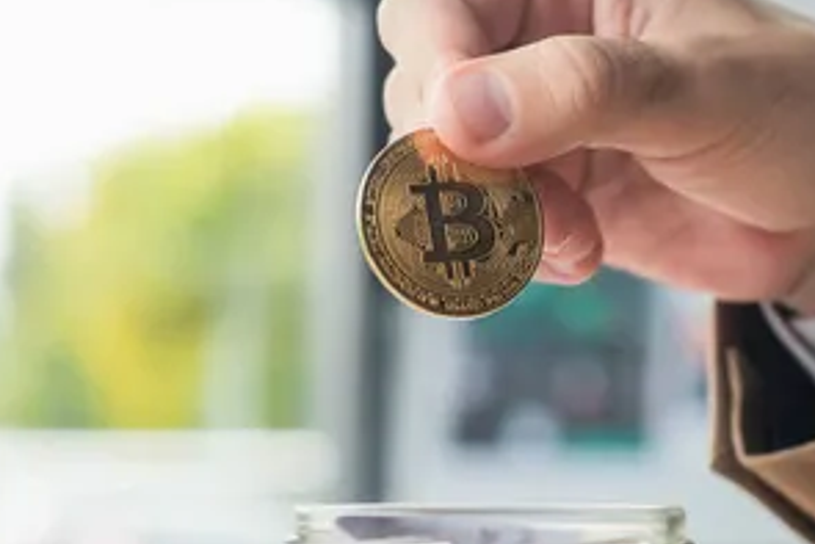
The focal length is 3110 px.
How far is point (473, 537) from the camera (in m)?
0.54
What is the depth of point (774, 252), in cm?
75.8
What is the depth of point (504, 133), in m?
0.60
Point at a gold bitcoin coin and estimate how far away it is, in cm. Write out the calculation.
Pixel: (448, 230)
Opposite edges: (366, 172), (526, 285)
Size in the image = √((526 - 366)² + (285 - 172)²) = 196 px
Actual size ≈ 3.8 cm
Distance from the camera = focal length × actual size / size in the image = 3110 × 3.8 / 196 = 60.3 cm
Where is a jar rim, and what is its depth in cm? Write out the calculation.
Pixel: (487, 539)
Opposite edges: (291, 542), (689, 539)
Size in the image = √((689 - 291)² + (542 - 539)²) = 398 px
Actual size ≈ 6.9 cm
Distance from the camera = focal length × actual size / size in the image = 3110 × 6.9 / 398 = 53.9 cm
